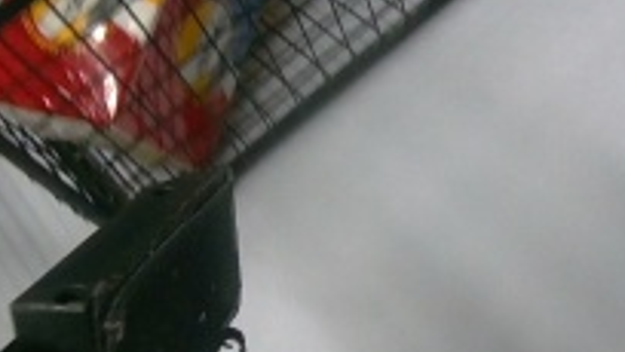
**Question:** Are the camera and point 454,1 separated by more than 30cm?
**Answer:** No

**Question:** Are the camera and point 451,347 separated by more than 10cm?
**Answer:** Yes

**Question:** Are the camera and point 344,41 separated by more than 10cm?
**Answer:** Yes

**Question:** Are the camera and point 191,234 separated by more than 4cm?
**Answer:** Yes

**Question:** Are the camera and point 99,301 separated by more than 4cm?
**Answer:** Yes

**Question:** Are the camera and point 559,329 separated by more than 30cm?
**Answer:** No

